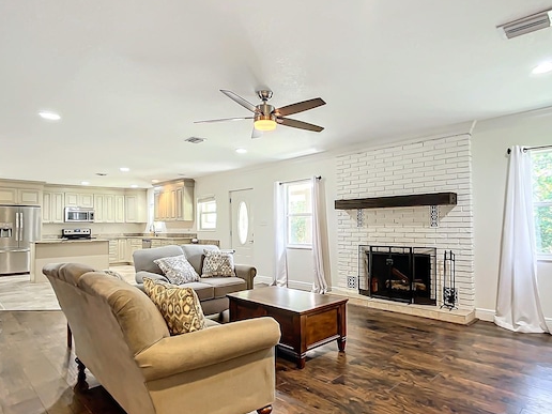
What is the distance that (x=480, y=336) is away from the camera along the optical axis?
3.68 m

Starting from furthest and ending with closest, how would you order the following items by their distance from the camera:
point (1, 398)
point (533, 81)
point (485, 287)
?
point (485, 287), point (533, 81), point (1, 398)

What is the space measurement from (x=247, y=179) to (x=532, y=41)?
19.5 ft

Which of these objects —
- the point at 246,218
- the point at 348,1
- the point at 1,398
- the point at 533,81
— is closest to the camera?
the point at 348,1

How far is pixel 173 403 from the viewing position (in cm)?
179

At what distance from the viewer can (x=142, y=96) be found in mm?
3496

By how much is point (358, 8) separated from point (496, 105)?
8.35 feet

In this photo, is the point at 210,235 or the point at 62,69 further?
the point at 210,235

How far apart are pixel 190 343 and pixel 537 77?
3513 mm

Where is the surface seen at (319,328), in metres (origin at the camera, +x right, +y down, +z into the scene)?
(0.40, 1.13, 3.21)

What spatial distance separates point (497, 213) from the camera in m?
4.18

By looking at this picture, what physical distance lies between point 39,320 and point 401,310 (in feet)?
15.8

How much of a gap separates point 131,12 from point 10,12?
69 cm

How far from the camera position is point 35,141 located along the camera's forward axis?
524 centimetres

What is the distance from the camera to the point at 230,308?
376 cm

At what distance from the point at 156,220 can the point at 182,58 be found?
836 cm

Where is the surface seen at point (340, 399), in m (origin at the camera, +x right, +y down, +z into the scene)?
(0.46, 1.36, 2.43)

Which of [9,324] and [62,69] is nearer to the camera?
[62,69]

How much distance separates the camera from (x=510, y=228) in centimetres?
396

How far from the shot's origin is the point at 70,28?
7.68 ft

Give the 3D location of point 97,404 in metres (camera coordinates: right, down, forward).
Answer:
(-1.23, 1.37, 2.49)

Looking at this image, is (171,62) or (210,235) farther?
(210,235)

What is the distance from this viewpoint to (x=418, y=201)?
465 cm
